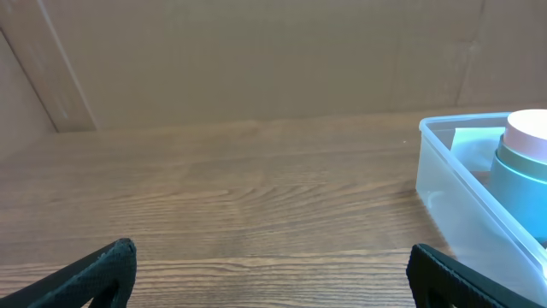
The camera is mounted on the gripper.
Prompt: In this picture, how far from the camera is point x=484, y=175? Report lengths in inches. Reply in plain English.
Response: The estimated depth of point x=484, y=175 from the camera is 14.2 inches.

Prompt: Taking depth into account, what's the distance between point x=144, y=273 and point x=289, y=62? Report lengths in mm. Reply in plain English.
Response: Point x=289, y=62 lies at a distance from point x=144, y=273 of about 441 millimeters.

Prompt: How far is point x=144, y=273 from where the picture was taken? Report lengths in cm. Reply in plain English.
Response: The distance between the lens and point x=144, y=273 is 29.1 centimeters.

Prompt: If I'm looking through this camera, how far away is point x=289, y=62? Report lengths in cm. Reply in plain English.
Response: Relative to the camera, point x=289, y=62 sits at a depth of 55.5 centimeters.

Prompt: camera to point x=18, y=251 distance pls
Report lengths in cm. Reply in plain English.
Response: Measured from the camera, point x=18, y=251 is 33.3 centimeters away.

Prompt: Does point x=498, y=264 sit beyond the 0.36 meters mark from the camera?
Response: no

